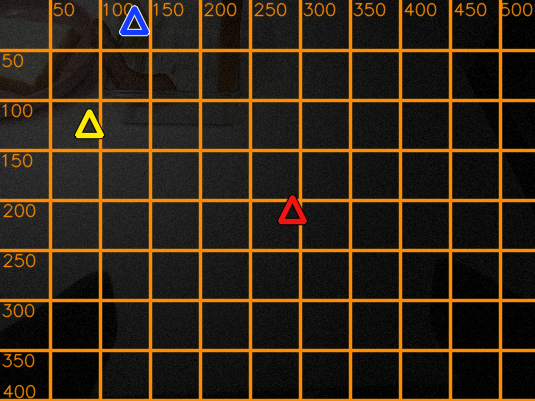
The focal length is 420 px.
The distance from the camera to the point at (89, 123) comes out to 438mm.
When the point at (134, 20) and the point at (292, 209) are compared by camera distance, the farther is the point at (134, 20).
